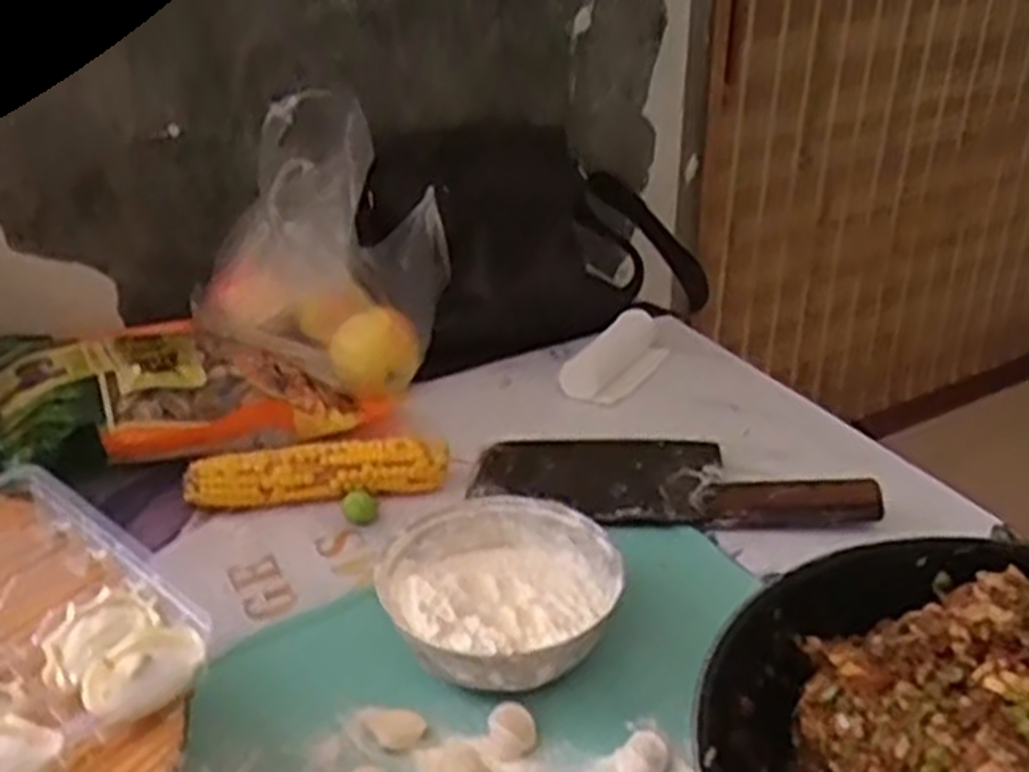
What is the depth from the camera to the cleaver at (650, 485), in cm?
77.6
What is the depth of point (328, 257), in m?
0.827
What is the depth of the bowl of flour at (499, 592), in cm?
63.2
